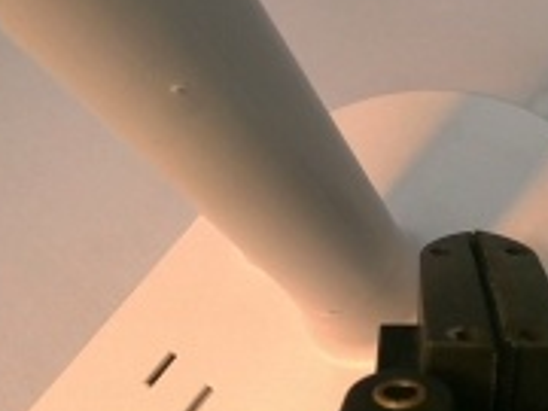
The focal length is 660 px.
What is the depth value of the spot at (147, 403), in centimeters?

Around 13.6 centimeters.

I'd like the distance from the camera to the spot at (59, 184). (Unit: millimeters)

Its depth is about 237 millimeters.

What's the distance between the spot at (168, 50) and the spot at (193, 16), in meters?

About 0.004 meters apart.

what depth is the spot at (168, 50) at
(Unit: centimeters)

6.7 centimeters.

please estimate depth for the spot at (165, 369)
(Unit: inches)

Estimated at 5.4 inches.

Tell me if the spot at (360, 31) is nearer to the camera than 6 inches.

No.

